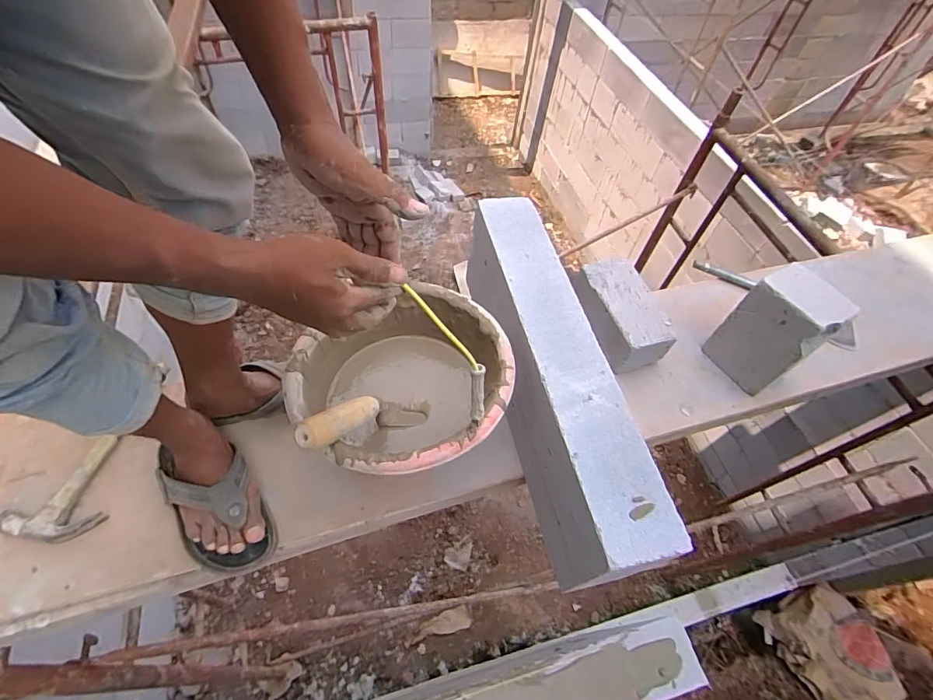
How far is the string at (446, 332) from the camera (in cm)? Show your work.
Endpoints: (404, 283), (479, 370)
Physical span ≈ 11.2 cm
Span in the image = √((479 − 404)² + (370 − 283)²) = 115 px
Focal length ≈ 450 px
Distance = focal length × physical span ÷ span in the image = 450 × 11.2 ÷ 115 = 43.8 cm
